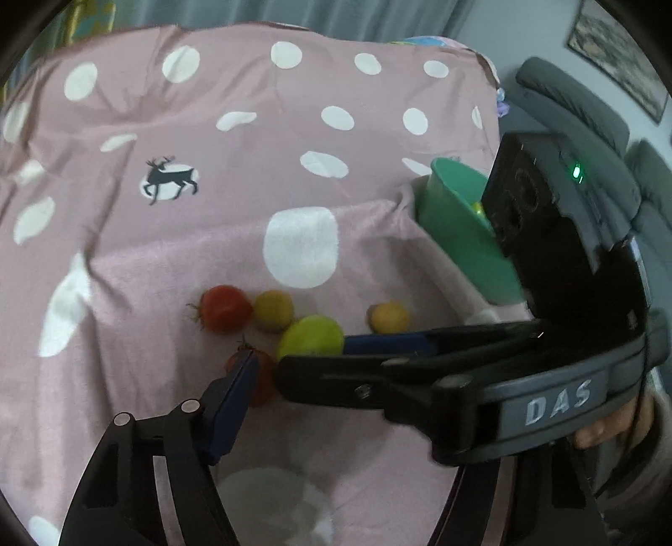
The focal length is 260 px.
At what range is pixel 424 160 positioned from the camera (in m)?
0.47

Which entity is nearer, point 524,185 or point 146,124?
point 524,185

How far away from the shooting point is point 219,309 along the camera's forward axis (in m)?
0.14

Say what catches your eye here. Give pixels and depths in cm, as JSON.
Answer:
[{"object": "green bowl", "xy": [458, 235], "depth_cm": 21.2}]

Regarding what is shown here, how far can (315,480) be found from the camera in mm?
111

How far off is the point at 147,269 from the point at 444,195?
247mm

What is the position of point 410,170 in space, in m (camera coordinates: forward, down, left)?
(0.402, -0.202, -0.133)

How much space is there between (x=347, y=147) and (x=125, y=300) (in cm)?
37.9

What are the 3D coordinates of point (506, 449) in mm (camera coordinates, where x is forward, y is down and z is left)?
(41, 37, -39)

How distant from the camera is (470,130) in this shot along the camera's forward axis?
49.9 centimetres

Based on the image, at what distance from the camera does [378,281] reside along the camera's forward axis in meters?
0.21

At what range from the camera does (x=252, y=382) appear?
0.10 m

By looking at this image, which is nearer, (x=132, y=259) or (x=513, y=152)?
(x=513, y=152)

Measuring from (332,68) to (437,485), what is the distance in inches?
25.66

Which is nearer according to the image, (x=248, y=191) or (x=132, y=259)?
(x=132, y=259)

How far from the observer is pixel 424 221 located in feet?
0.83

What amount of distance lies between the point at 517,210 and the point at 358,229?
0.487 ft

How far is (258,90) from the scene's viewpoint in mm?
353
